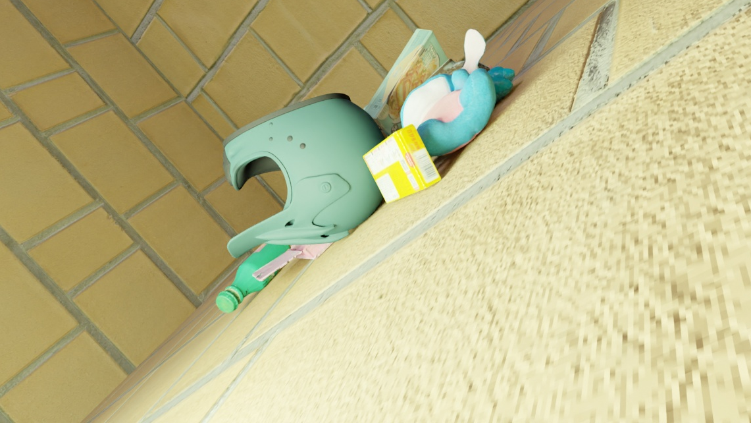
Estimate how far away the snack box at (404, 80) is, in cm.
109.2
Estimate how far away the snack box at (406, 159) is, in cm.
76.9
